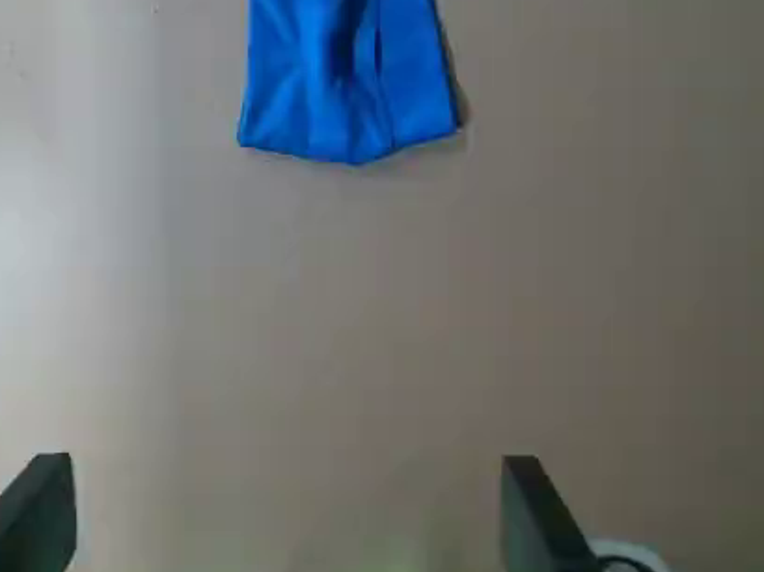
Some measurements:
**Question:** is the cloth at (x=349, y=77) more right than the gripper fingers
Answer yes or no.
**Answer:** Yes.

**Question:** how far ahead along the gripper direction is the cloth at (x=349, y=77)
**Answer:** About 39.1 cm along the axis.

**Question:** In the wrist cam view, is the cloth at (x=349, y=77) up or down from where the gripper points, and by how much?
**Answer:** About 10.8 cm up.

